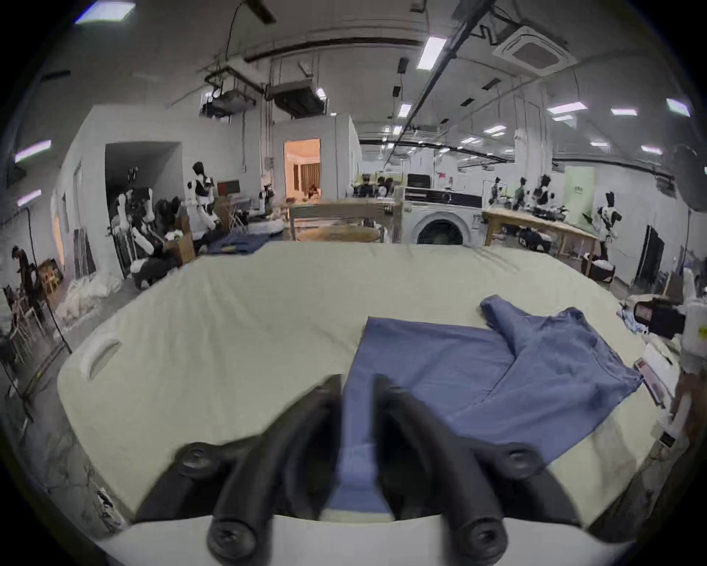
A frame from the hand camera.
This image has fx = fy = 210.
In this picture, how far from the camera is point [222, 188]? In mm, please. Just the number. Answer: 3983
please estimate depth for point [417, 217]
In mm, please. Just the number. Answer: 1316
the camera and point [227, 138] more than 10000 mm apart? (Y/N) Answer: N
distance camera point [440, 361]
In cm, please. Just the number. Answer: 32
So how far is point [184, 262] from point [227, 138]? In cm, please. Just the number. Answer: 427
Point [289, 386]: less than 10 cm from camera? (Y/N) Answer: N
